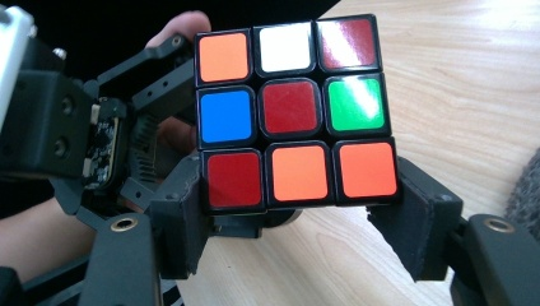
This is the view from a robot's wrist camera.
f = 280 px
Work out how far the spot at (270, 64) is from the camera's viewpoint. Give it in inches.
~3.2 inches

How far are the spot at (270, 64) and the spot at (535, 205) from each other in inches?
~7.1 inches

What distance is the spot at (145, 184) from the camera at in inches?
~5.6 inches

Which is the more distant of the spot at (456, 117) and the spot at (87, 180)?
the spot at (456, 117)

